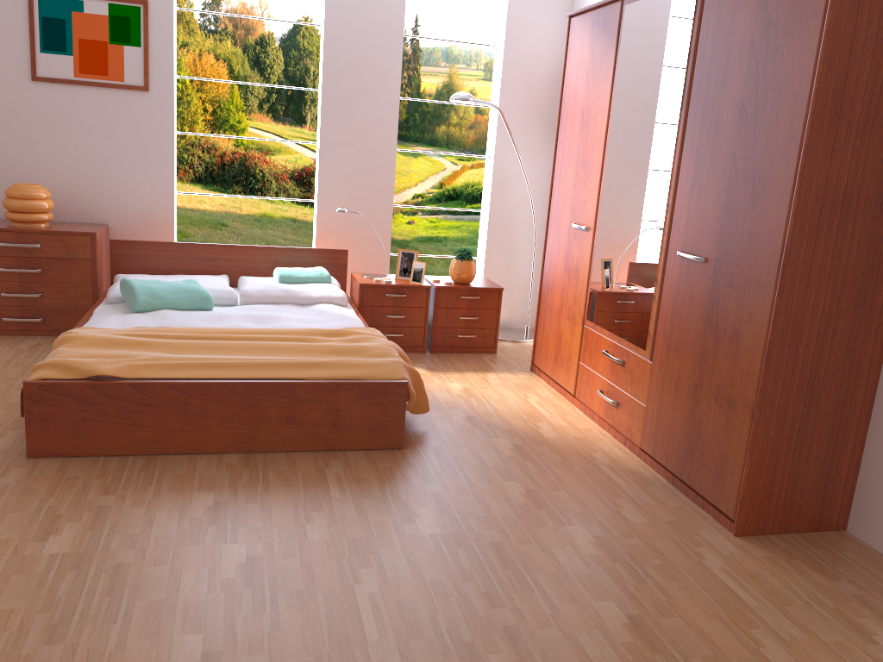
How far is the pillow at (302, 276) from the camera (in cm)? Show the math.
Endpoints: (273, 276), (330, 275)
Actual span ~ 34.8 cm
Span in the image = sqrt((330 - 273)**2 + (276 - 275)**2) = 57 px
Focal length ~ 760 px
Distance from the camera = focal length * actual span / span in the image = 760 * 34.8 / 57 = 464.0 cm
